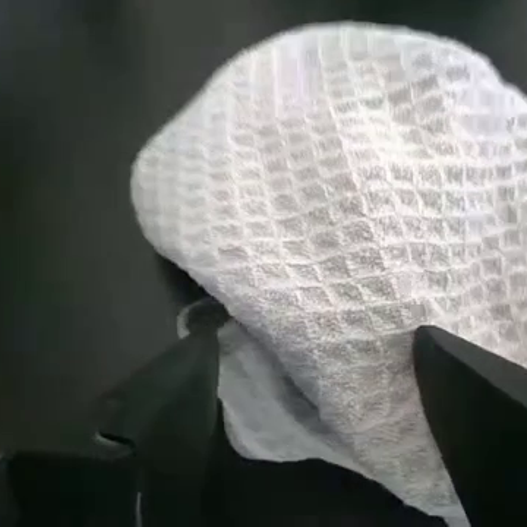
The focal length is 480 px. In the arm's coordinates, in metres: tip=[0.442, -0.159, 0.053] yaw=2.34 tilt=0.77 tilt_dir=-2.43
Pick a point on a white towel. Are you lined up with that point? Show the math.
White towel: at (286, 395)
Spot straight below the gripper: (318, 350)
Offset right in the picture ≈ -0.005 m
Offset up in the picture ≈ -0.006 m
Picture right, in the arm's axes = (cos(yaw), sin(yaw)) = (cos(2.34), sin(2.34)) = (-0.696, 0.718)
Picture up, in the arm's axes = (-sin(yaw), cos(yaw)) = (-0.718, -0.696)
Move = offset right * picture right + offset up * picture up = -0.005 * (-0.696, 0.718) + (-0.006) * (-0.718, -0.696) = (0.008, 0.001) m
Target = tip + move = (0.442, -0.159) + (0.008, 0.001) = (0.450, -0.158) m
Distance to move = sqrt(0.008^2 + 0.001^2) = 0.008 m
Lined up (within 0.02 m)? 0.008 < 0.02, so yes
